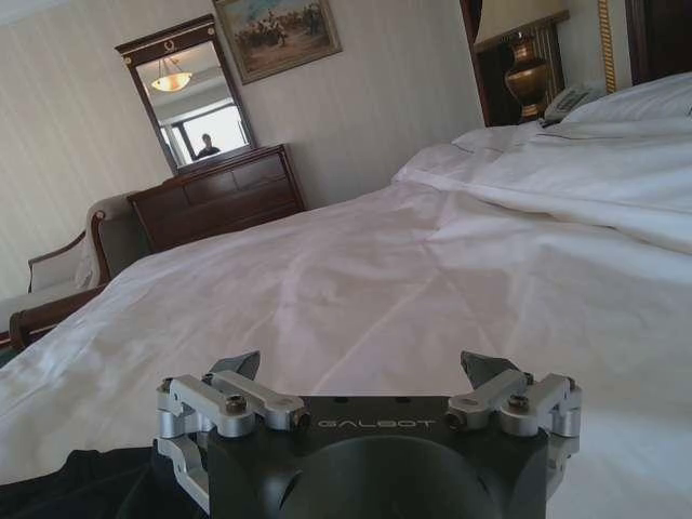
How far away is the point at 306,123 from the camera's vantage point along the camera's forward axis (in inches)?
130.57

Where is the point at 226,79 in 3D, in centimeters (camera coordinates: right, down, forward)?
(-85.8, -137.5, 315.6)

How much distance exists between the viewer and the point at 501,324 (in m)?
0.455

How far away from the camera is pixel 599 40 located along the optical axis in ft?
5.975

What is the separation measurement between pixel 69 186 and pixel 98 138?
464 mm

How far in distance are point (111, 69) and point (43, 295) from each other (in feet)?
5.784

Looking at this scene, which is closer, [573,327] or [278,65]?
[573,327]

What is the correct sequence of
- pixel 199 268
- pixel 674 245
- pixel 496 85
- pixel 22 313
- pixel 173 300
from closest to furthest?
pixel 674 245, pixel 173 300, pixel 199 268, pixel 22 313, pixel 496 85

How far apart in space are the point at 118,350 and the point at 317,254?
39.3 centimetres

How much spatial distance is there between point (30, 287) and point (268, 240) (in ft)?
11.067

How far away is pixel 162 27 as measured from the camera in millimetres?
3074

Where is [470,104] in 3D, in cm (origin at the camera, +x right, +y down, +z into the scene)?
(102.5, -125.2, 332.7)

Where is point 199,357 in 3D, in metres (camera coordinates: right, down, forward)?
(-0.198, 0.133, 0.591)

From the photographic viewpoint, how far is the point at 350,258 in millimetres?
762

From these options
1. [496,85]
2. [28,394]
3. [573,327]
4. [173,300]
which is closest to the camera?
[573,327]

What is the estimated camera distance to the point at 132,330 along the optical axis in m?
0.797

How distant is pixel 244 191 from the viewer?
296.1 cm

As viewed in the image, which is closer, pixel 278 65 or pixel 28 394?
pixel 28 394

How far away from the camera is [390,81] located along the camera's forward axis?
3.257m

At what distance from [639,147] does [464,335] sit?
358mm

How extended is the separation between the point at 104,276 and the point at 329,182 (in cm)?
178.2

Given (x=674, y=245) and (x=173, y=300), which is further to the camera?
(x=173, y=300)

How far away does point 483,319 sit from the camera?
0.473 m
